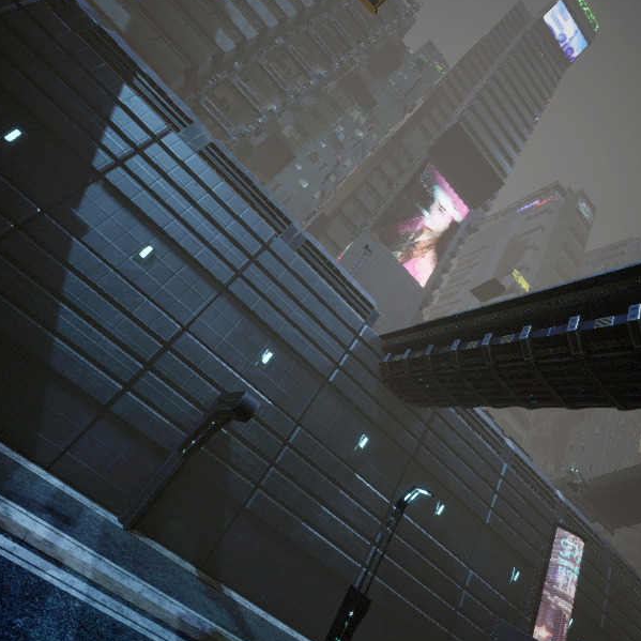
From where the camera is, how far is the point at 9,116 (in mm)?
11871

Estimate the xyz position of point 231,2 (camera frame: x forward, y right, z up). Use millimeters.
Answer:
(29459, -7513, 26812)

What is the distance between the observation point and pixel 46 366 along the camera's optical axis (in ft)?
35.3

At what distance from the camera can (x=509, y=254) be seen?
68.4 meters

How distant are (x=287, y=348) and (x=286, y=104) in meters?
27.5

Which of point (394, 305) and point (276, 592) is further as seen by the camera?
point (394, 305)

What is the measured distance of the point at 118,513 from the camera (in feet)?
35.9

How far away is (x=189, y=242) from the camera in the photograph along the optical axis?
1371 centimetres

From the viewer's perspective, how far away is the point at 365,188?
3935cm

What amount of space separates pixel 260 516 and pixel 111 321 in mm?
8924

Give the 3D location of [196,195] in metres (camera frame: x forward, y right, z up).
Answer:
(14.25, -5.14, 5.17)

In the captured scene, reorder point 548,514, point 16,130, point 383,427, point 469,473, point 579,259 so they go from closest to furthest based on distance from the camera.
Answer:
point 16,130 → point 383,427 → point 469,473 → point 548,514 → point 579,259

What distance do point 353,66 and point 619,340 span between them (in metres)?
42.4

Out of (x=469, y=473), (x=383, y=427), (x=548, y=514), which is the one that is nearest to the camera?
(x=383, y=427)

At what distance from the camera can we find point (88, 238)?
12219 mm

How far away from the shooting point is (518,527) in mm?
19141

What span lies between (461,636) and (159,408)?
1749 centimetres

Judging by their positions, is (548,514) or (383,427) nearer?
(383,427)

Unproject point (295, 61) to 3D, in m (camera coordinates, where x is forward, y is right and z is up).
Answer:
(33.30, -2.37, 24.76)

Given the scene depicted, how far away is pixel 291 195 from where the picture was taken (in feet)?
105

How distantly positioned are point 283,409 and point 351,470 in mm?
4190

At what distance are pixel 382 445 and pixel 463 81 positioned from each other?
5950 cm

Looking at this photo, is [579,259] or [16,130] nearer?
[16,130]
